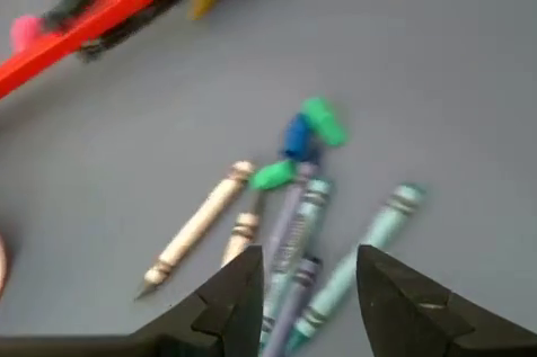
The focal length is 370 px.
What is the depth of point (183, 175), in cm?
19.8
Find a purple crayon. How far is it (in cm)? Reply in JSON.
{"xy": [310, 265], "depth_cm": 16.1}
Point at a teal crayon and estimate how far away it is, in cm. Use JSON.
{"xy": [404, 203], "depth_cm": 15.7}
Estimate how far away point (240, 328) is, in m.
0.070
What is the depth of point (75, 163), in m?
0.225
